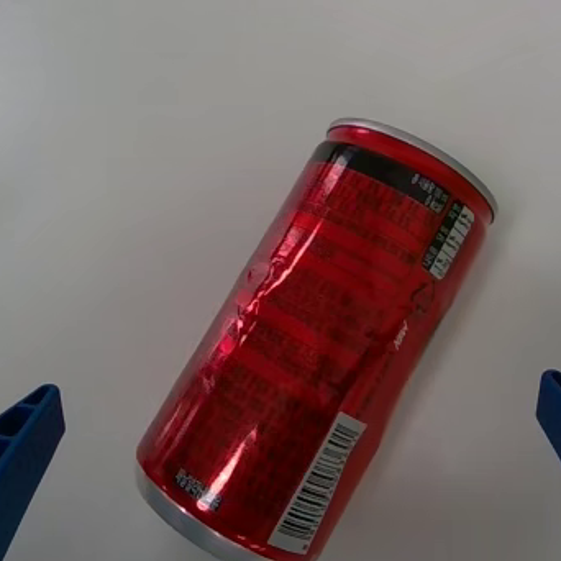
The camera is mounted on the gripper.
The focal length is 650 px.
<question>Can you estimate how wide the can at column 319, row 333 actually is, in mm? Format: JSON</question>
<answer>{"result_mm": 48}</answer>
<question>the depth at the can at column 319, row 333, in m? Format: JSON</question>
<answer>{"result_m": 0.147}</answer>
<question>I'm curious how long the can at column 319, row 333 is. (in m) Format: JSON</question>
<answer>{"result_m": 0.106}</answer>
